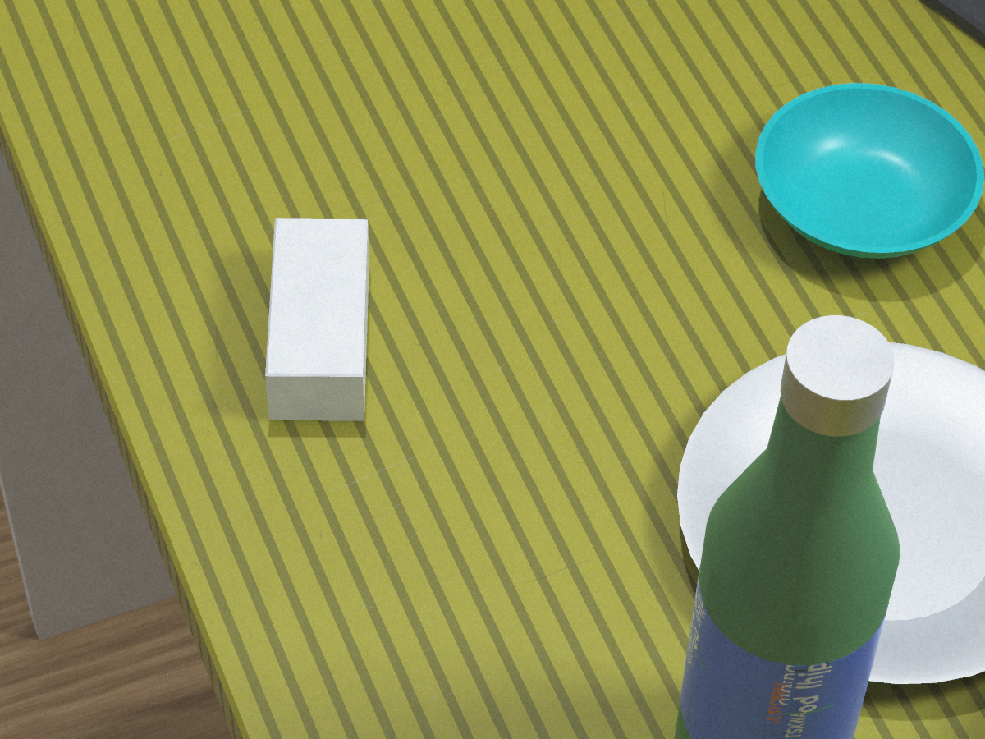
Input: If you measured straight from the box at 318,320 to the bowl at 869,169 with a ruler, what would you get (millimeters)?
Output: The distance separating the box at 318,320 and the bowl at 869,169 is roughly 248 millimeters.
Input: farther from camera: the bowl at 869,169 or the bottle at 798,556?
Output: In this photo, of the bowl at 869,169 and the bottle at 798,556, the more distant one is the bowl.
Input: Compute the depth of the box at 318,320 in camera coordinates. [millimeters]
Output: The depth of the box at 318,320 is 975 millimeters.
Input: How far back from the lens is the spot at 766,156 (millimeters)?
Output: In camera coordinates, the spot at 766,156 has a depth of 1042 millimeters.
